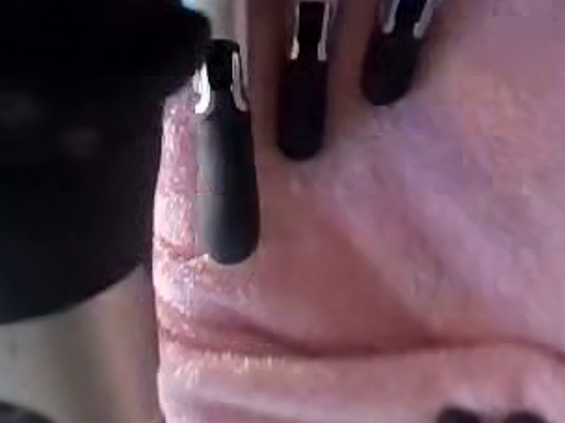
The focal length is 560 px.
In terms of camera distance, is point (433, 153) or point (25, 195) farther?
point (433, 153)

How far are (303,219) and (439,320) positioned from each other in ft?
0.160

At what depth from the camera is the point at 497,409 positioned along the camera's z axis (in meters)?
0.168

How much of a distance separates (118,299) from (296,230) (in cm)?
11.1

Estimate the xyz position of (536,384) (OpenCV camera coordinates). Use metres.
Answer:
(0.070, 0.048, 0.164)

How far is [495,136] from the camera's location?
141 millimetres

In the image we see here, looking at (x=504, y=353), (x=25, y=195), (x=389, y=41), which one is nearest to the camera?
(x=25, y=195)

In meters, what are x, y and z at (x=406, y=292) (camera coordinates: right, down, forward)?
(0.036, 0.023, 0.169)

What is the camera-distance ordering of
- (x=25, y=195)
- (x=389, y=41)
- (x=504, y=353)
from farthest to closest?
(x=504, y=353) > (x=389, y=41) > (x=25, y=195)

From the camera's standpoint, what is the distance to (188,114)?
13.8cm

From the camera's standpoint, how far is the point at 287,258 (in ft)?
0.565

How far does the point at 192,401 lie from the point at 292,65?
0.369ft

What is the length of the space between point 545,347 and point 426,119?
0.236ft

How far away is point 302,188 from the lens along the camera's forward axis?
6.49 inches

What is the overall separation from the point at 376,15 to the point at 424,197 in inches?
1.94

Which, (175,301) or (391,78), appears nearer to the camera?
(391,78)

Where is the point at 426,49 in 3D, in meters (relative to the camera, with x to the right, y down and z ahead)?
(0.035, -0.040, 0.139)

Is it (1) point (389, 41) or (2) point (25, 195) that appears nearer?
(2) point (25, 195)

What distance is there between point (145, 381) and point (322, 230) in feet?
0.341

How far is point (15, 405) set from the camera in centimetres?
6.4

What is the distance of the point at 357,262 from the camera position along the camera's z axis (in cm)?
16.9

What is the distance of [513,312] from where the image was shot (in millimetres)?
158

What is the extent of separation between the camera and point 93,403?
0.064m
